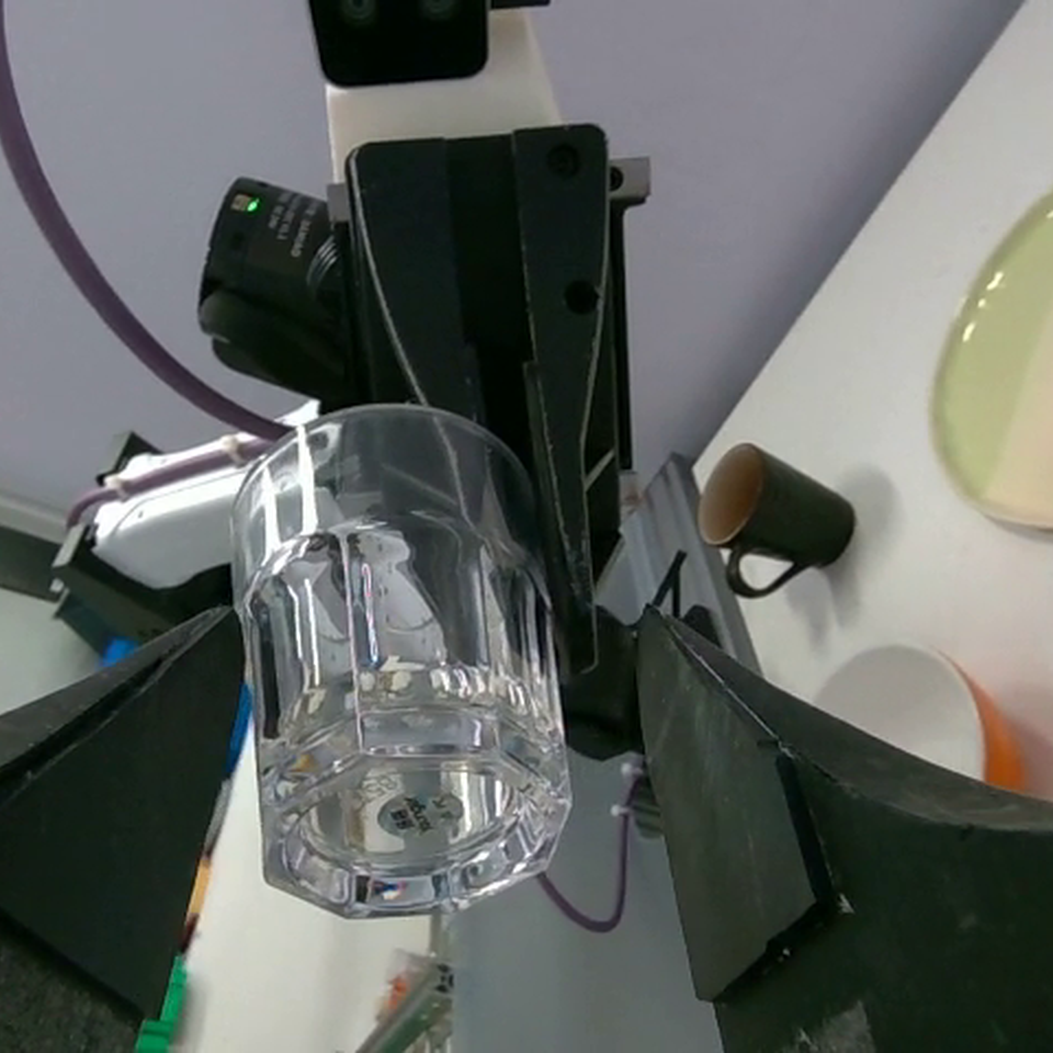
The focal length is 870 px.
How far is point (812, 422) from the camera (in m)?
0.628
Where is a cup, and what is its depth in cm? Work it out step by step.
Pixel: (760, 505)
Edges: (702, 493), (823, 565)
Size in the image = sqrt((823 - 702)^2 + (565 - 493)^2) = 141 px
Physical size ≈ 8.8 cm
Depth = focal length * physical size / size in the image = 870 * 8.8 / 141 = 54.3 cm
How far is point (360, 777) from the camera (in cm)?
11.9
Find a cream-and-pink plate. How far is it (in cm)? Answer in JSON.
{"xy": [1043, 395], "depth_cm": 43.2}
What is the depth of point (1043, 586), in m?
0.402
